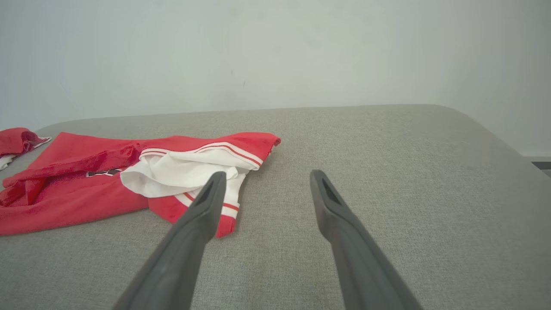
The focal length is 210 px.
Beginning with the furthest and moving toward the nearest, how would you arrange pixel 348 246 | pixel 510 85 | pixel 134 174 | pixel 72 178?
pixel 510 85 → pixel 72 178 → pixel 134 174 → pixel 348 246

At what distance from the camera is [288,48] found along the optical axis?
0.572 meters

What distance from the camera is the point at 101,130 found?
16.94 inches

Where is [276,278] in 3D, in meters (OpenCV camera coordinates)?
(0.000, 0.098, 0.190)

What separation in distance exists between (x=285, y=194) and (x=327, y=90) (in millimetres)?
481

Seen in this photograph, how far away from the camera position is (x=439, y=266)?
0.183 metres

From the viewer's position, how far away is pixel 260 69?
612mm

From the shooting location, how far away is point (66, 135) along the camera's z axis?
333 millimetres

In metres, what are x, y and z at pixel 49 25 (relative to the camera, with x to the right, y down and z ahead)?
(-0.688, -0.443, 0.585)

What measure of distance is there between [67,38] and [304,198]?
0.883 m

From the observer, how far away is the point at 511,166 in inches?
10.73

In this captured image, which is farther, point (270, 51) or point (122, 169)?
point (270, 51)

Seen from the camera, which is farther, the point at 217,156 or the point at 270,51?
the point at 270,51

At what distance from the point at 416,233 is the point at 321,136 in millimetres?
197

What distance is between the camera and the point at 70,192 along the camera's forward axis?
0.894 ft

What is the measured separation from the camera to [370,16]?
507mm

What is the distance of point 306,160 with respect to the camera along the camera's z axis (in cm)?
30.1

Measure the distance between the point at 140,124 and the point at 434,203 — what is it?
523 mm

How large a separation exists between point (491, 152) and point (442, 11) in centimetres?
40.7

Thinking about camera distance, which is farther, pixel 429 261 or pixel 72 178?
pixel 72 178

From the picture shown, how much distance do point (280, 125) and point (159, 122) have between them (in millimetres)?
258

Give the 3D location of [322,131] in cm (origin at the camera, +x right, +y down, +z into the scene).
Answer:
(7.9, -6.8, 36.0)

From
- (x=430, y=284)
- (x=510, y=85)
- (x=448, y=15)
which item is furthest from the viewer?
(x=510, y=85)
